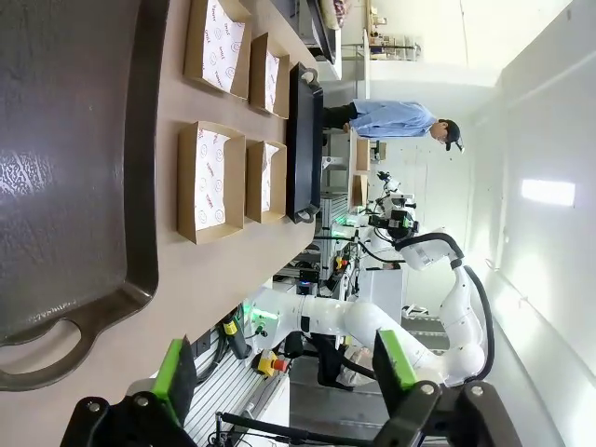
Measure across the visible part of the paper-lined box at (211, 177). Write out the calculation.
Actual size ~ 15.5 cm
Edge pixels: (211, 123), (211, 240)
Size in the image = 240 - 123 = 117 px
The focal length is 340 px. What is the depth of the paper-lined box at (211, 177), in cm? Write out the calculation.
Depth = focal length * actual size / size in the image = 340 * 15.5 / 117 = 45.0 cm
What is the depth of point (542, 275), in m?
2.511
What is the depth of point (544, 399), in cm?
202.1
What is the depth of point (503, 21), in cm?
312.3
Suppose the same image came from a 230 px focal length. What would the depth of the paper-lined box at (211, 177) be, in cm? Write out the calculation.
Depth = focal length * actual size / size in the image = 230 * 15.5 / 117 = 30.5 cm
